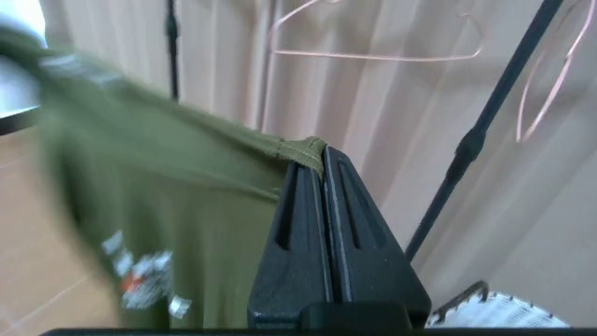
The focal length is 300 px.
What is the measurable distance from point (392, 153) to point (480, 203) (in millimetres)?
271

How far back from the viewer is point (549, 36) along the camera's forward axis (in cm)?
58.1

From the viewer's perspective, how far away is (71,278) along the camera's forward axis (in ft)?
3.267

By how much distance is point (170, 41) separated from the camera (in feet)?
3.079

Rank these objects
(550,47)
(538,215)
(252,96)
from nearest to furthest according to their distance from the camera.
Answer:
(550,47) < (538,215) < (252,96)

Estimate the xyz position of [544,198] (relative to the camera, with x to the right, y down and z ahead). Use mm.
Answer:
(605, 70, 736)

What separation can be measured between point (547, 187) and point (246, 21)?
0.874m

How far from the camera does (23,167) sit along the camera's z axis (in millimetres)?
1365

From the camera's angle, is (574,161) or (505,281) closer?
(574,161)

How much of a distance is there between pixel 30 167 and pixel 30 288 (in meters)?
0.689

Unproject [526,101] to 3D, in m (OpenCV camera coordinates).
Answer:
(0.496, -0.149, 0.650)

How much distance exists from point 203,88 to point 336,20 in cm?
54.7

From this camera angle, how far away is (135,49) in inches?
41.97

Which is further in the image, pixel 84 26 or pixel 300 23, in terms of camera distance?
pixel 84 26

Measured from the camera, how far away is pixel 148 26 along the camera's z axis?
3.250 ft

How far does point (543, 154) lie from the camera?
0.689 meters

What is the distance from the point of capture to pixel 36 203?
3.982 ft

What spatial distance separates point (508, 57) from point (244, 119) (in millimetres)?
734

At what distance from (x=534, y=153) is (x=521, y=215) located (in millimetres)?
181

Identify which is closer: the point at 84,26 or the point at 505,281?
the point at 505,281

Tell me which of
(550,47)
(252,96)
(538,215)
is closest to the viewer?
(550,47)

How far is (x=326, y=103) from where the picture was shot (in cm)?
83.6

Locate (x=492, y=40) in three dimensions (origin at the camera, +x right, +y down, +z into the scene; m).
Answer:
(0.403, -0.267, 0.620)
